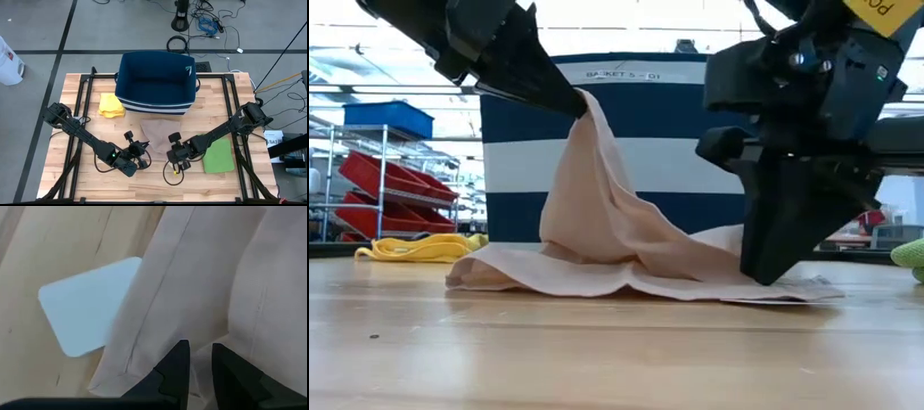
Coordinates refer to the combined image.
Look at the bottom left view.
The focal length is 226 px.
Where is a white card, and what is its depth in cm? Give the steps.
Position in the image: (89, 303)
Edges: (87, 271), (108, 333)
Apparent span = sqrt((108 - 87)^2 + (333 - 271)^2) = 65 px
Physical span ≈ 3.2 cm
Distance = focal length * physical span / apparent span = 226 * 3.2 / 65 = 11.1 cm
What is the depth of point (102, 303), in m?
0.111
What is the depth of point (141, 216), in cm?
11.3
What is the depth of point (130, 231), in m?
0.112
